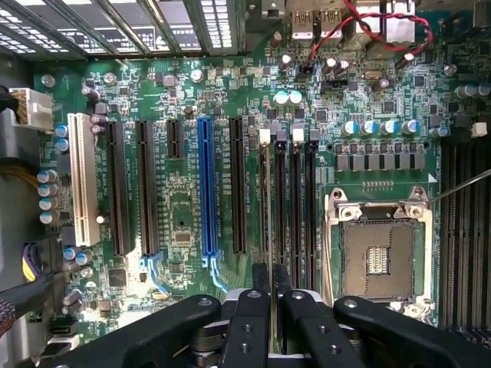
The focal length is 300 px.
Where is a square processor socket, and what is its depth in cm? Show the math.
Position in the image: (375, 261)
Endpoints: (344, 260), (412, 261)
Size in the image = √((412 - 344)² + (261 - 260)²) = 68 px
Physical size ≈ 4.8 cm
Depth = focal length × physical size / size in the image = 300 × 4.8 / 68 = 21.2 cm
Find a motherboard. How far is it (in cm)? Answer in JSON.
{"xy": [184, 222], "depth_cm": 20.7}
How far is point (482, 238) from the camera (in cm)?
20.8
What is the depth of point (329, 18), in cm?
18.1
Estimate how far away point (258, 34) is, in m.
0.20
